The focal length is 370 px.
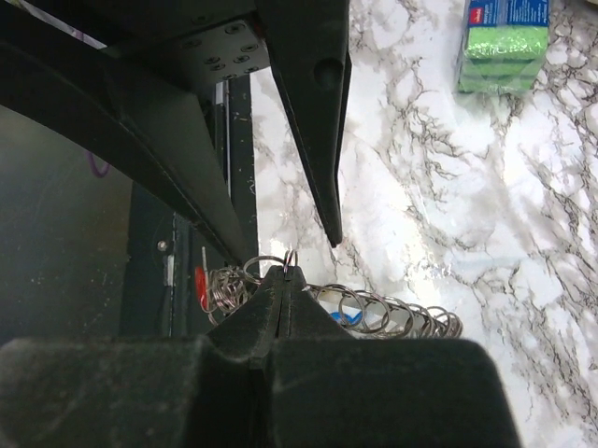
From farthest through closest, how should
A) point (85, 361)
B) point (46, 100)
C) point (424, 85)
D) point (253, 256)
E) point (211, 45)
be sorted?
point (424, 85)
point (253, 256)
point (211, 45)
point (46, 100)
point (85, 361)

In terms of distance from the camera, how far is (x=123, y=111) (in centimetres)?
9.9

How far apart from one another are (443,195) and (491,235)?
6.1 cm

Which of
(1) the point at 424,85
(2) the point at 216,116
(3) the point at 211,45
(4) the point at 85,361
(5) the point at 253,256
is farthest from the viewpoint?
(2) the point at 216,116

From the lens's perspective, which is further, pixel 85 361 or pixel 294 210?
pixel 294 210

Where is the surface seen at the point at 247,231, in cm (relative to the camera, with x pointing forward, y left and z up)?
(41.2, 6.1, -0.6)

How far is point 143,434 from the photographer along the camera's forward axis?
2.9 cm

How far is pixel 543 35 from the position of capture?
0.34m

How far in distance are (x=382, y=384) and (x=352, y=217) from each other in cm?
36.0

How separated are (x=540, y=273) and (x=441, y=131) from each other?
177 mm

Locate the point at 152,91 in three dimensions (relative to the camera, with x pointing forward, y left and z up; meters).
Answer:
(0.118, 0.048, 0.044)

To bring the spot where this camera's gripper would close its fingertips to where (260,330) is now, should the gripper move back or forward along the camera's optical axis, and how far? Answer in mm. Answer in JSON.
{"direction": "back", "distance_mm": 67}

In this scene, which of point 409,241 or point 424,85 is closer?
point 409,241

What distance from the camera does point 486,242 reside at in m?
0.35

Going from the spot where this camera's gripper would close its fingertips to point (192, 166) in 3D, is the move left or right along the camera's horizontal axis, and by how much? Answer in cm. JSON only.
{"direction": "left", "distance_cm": 3.3}

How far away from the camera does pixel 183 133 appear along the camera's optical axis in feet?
0.44

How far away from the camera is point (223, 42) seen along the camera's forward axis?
0.401ft

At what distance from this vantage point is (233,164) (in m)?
0.46

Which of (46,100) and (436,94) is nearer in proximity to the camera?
(46,100)

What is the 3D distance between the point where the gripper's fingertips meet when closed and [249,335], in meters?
0.07

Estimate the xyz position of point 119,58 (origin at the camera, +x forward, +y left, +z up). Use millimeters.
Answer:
(105, 53, 49)

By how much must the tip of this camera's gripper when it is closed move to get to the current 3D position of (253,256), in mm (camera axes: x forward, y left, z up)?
(248, 46, -13)

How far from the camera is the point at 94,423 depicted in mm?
30

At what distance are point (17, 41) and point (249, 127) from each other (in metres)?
0.41

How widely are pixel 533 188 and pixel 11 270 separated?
2.010 feet

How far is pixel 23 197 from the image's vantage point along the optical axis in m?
0.51

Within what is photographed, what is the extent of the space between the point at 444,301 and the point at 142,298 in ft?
1.03
